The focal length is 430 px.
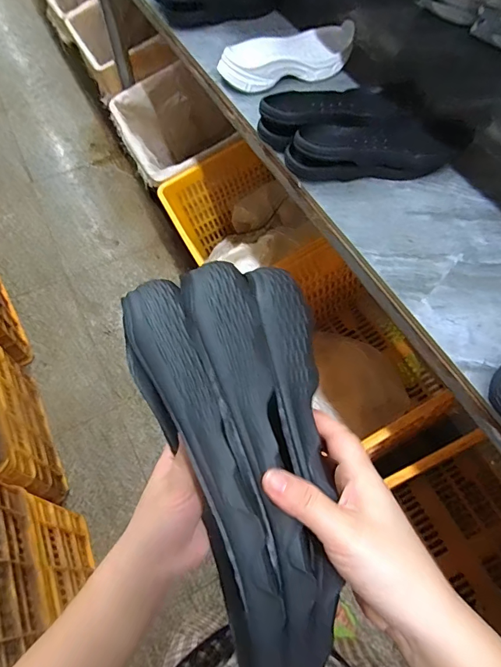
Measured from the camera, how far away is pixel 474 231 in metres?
0.599

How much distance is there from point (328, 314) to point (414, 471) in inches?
25.07

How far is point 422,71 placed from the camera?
34.67 inches

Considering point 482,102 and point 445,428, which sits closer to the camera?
point 482,102

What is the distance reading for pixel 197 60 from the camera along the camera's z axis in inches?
31.94

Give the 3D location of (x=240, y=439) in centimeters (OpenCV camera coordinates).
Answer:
(-0.6, 6.7, 26.8)

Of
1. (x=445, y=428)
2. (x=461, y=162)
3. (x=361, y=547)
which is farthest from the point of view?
(x=445, y=428)

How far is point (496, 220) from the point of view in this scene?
2.010ft

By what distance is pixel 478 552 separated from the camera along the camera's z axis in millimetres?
1102

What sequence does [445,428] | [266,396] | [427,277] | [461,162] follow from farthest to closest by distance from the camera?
[445,428]
[461,162]
[427,277]
[266,396]

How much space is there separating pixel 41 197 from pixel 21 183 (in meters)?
0.161

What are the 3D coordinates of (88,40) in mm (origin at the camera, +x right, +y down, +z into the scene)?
(-723, -1313, 1906)

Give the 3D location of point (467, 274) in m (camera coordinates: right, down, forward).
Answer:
(0.287, -0.078, 0.563)

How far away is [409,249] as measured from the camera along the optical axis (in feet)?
1.903

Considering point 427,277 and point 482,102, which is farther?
point 482,102

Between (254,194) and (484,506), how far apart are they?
3.770 ft

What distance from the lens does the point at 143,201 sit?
1.990m

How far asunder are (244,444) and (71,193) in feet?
6.638

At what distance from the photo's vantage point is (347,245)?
0.599 m

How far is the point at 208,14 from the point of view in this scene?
2.701 ft

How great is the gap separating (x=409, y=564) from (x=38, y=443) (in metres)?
1.243

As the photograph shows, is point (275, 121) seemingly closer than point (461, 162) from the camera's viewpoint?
Yes

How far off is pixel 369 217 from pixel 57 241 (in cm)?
156.4
